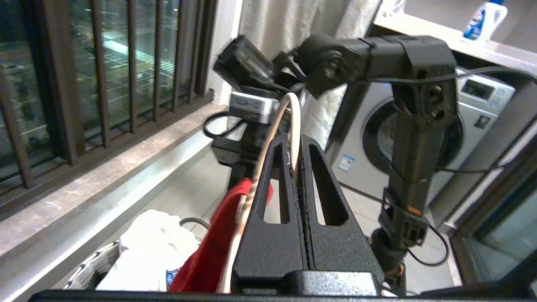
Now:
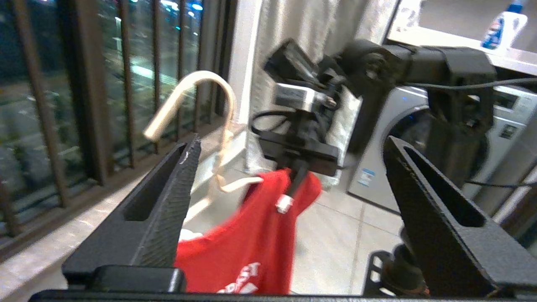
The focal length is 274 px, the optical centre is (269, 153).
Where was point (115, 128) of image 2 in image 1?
[87, 106]
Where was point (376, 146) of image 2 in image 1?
[358, 132]
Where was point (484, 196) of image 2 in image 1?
[456, 182]
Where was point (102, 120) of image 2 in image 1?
[70, 94]
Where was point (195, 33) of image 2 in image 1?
[174, 9]
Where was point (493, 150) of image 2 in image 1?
[467, 139]
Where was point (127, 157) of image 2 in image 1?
[99, 137]
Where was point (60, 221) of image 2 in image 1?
[23, 202]
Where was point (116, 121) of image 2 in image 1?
[89, 98]
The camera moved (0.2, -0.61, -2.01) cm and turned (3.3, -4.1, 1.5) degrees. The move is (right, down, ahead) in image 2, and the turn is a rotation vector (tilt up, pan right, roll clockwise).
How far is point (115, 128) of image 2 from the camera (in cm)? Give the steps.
In image 1: (87, 106)
Lens distortion: small
Without the rotation = (87, 106) rotated by (-3.3, 4.1, -1.5) degrees = (114, 128)
Shift in x = 114 − 115 = -1 px, too small to triangulate
Estimated depth ≈ 91.0 cm
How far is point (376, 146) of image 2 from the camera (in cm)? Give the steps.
In image 1: (358, 132)
Lens distortion: small
Without the rotation = (358, 132) rotated by (-3.3, 4.1, -1.5) degrees = (380, 145)
Shift in x = 380 − 376 = 4 px, too small to triangulate
Estimated depth ≈ 147.9 cm
